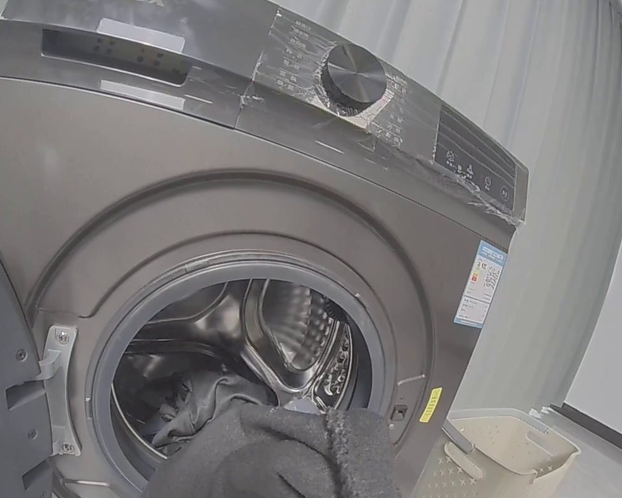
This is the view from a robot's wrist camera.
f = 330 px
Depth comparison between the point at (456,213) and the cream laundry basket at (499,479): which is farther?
The cream laundry basket at (499,479) lies farther out.
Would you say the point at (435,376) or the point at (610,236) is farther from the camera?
The point at (610,236) sits farther back.
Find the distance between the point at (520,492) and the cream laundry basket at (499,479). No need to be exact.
It comes to 3 inches.
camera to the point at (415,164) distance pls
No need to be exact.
13 inches.
